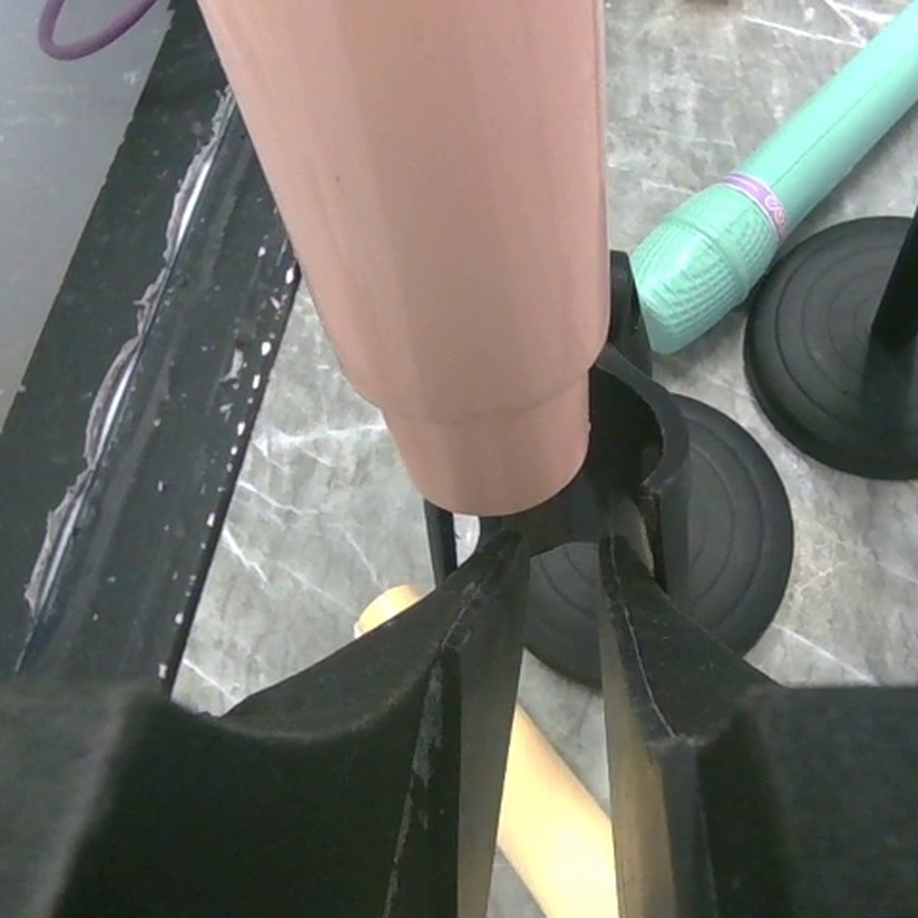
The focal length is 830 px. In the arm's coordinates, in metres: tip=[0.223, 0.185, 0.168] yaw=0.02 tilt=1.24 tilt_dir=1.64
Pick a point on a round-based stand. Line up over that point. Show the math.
Round-based stand: pixel (894, 412)
Where the gripper would land: (634, 668)
Gap right in the picture ≈ 0.099 m
Gap up in the picture ≈ 0.089 m
Picture right, in the arm's axes = (cos(yaw), sin(yaw)) = (cos(0.02), sin(0.02)) = (1.000, 0.020)
Picture up, in the arm's axes = (-sin(yaw), cos(yaw)) = (-0.020, 1.000)
Move = gap right × picture right + gap up × picture up = 0.099 × (1.000, 0.020) + 0.089 × (-0.020, 1.000) = (0.097, 0.091) m
New position = tip + move = (0.223, 0.185) + (0.097, 0.091) = (0.320, 0.276) m
Distance to move = √(0.097² + 0.091²) = 0.133 m
Lined up before moving (within 0.02 m)? 0.133 ≥ 0.02, so no
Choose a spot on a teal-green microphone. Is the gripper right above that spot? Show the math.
Teal-green microphone: pixel (702, 259)
Where the gripper would land: (634, 668)
Gap right in the picture ≈ 0.032 m
Gap up in the picture ≈ 0.142 m
Picture right, in the arm's axes = (cos(yaw), sin(yaw)) = (cos(0.02), sin(0.02)) = (1.000, 0.020)
Picture up, in the arm's axes = (-sin(yaw), cos(yaw)) = (-0.020, 1.000)
Move = gap right × picture right + gap up × picture up = 0.032 × (1.000, 0.020) + 0.142 × (-0.020, 1.000) = (0.029, 0.143) m
New position = tip + move = (0.223, 0.185) + (0.029, 0.143) = (0.252, 0.328) m
Distance to move = √(0.029² + 0.143²) = 0.146 m
Lined up (within 0.02 m)? 0.146 ≥ 0.02, so no
